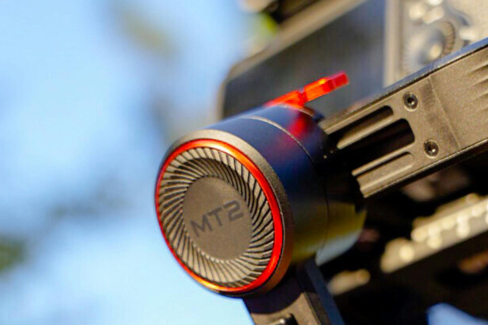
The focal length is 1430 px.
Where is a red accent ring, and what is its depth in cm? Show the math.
Location: (266, 195)
Endpoints: (197, 138), (258, 287)
Size in the image = sqrt((258 - 197)^2 + (287 - 138)^2) = 161 px
Physical size ≈ 4.4 cm
Depth = focal length * physical size / size in the image = 1430 * 4.4 / 161 = 39.1 cm
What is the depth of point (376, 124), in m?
0.397
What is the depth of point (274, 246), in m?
0.391
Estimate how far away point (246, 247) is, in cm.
39.5
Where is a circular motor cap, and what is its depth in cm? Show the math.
Location: (219, 215)
Endpoints: (185, 141), (253, 289)
Size in the image = sqrt((253 - 185)^2 + (289 - 141)^2) = 163 px
Physical size ≈ 4.5 cm
Depth = focal length * physical size / size in the image = 1430 * 4.5 / 163 = 39.5 cm
